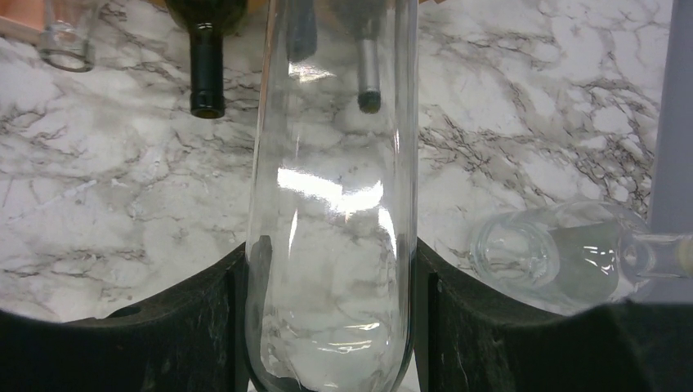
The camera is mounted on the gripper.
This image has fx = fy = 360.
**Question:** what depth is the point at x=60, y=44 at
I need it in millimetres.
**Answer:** 234 millimetres

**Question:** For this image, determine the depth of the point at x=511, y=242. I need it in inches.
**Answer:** 15.7 inches

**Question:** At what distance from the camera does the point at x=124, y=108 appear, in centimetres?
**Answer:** 37.4 centimetres

